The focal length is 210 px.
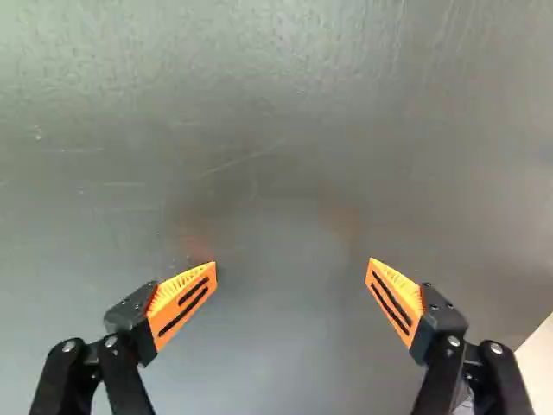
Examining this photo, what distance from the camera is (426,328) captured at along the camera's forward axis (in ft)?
0.359

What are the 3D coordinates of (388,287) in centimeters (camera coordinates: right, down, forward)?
(7.4, 5.0, 14.6)

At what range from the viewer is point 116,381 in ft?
0.276

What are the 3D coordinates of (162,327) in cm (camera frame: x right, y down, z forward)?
(-7.0, 6.4, 11.9)

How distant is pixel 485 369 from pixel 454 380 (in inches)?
0.89

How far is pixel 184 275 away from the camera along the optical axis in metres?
0.151

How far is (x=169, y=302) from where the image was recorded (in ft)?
0.410

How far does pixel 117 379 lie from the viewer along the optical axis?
0.085 metres

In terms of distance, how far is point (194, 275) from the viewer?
0.156 meters

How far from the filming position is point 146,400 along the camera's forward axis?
0.078 meters

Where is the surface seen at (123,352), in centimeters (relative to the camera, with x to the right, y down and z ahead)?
(-7.3, 6.3, 9.4)

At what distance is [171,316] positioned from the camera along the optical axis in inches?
5.04

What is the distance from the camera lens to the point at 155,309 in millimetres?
116
